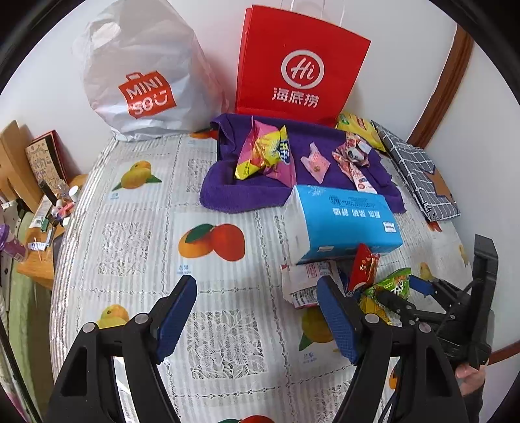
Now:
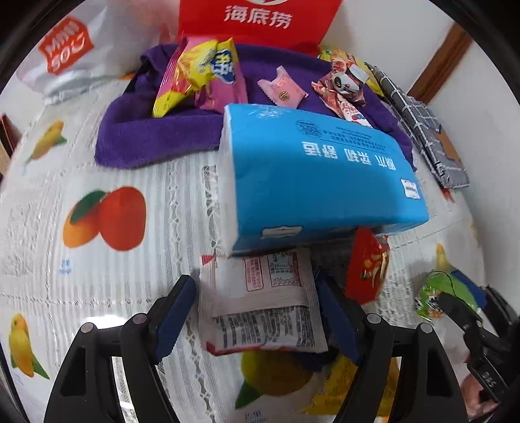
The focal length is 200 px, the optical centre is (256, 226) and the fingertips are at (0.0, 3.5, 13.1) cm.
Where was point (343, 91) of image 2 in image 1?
[353, 160]
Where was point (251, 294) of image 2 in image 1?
[310, 279]
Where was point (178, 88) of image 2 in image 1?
[255, 163]
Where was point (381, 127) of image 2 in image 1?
[378, 182]
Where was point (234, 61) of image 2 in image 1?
[289, 147]
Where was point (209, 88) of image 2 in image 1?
[276, 166]
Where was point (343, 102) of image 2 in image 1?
[353, 169]
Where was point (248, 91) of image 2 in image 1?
[295, 166]
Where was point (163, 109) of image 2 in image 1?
[244, 174]
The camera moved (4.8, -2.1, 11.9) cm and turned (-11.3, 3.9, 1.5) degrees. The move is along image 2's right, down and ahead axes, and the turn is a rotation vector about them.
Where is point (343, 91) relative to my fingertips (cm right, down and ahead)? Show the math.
Match in image 1: (353, 160)
Lens distortion: too large to triangulate
Depth by eye ≈ 20.0 cm
Right of the camera ≈ 11.4 cm
Down from the camera ≈ -17.5 cm
Offset = (right, down, depth) − fingertips = (11.4, -17.5, 20.0) − (0.0, 3.5, 13.1) = (11.4, -21.0, 6.9) cm
Would closing now pinch that exact spot? no
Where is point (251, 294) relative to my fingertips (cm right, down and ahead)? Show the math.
Match in image 1: (310, 279)
Lens distortion: small
Corrected for the turn = (310, 279) rotated by (11.3, -3.9, -1.5) degrees = (295, 237)
Shift in y = 237 − 294 = -57 px
Pixels from centre = 237 − 226 = 11 px
Depth = (focal length × move down − pixels from centre × move ahead) ÷ shift = (200 × (-2.1) − 11 × 11.9) ÷ (-57) = (-420 − 130.9) ÷ (-57) = -550.9 ÷ (-57) = 9.7 cm
Right of the camera = (x − centre x) × depth ÷ focal length = (251 − 256) × 9.7 ÷ 200 = -0.2 cm
Down from the camera = (y − centre y) × depth ÷ focal length = (294 − 226) × 9.7 ÷ 200 = 3.3 cm
Offset = (right, down, depth) − fingertips = (-0.2, 3.3, 9.7) − (0.0, 3.5, 13.1) = (-0.2, -0.2, -3.4) cm
Would closing now pinch that exact spot? maybe
